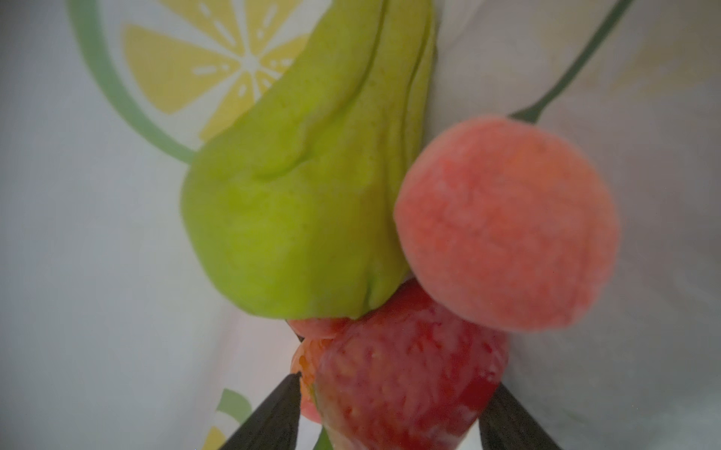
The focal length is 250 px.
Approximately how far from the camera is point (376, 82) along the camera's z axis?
6.7 cm

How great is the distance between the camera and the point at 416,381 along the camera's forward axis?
0.221 feet

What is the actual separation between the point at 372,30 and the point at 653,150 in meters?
0.065

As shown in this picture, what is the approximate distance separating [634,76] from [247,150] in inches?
3.17

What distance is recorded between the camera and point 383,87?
0.067 m

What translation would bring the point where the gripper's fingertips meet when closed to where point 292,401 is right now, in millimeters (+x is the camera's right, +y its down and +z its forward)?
(-24, -2, -18)

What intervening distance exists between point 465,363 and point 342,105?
0.236ft

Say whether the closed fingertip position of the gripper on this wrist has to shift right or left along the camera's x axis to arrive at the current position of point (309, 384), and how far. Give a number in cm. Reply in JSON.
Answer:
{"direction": "left", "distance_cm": 2.2}

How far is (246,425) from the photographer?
0.064 metres

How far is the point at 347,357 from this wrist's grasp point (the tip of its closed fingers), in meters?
0.029

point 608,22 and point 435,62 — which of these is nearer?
point 608,22

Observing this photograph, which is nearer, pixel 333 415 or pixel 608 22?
pixel 608 22

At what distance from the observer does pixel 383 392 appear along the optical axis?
0.222 ft

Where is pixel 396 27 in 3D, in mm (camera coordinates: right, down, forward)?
(6, -50, 65)

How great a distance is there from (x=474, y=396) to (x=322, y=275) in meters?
0.052

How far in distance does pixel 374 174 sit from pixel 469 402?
6.3 centimetres

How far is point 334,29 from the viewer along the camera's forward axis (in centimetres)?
6.2

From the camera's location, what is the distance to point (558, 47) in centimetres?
5.3

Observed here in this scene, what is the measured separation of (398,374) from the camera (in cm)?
6.8

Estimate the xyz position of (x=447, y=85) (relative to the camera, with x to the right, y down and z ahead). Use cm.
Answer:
(2.0, -3.8, 7.1)

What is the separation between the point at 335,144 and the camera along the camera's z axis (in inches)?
2.51

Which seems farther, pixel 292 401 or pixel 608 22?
pixel 292 401

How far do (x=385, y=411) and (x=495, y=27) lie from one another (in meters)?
0.094

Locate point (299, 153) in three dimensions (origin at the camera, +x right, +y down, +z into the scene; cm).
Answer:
(-1.8, -1.8, 6.2)
